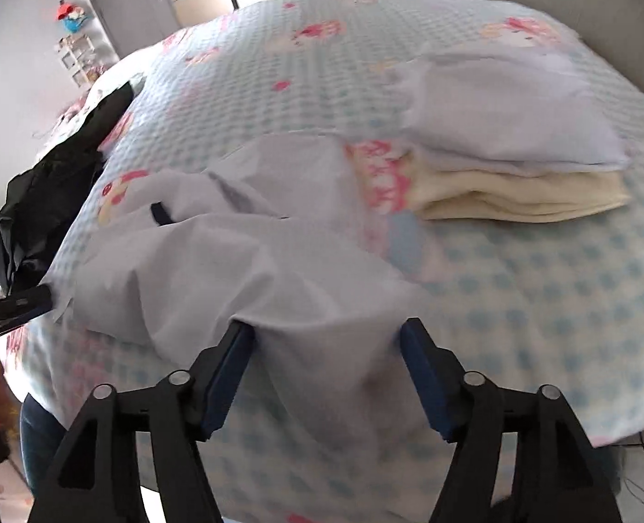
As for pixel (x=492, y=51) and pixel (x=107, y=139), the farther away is pixel (x=107, y=139).
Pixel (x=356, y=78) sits 0.361 m from the camera.
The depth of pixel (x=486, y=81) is 0.165 m.
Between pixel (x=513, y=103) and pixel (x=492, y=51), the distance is 0.067 m.
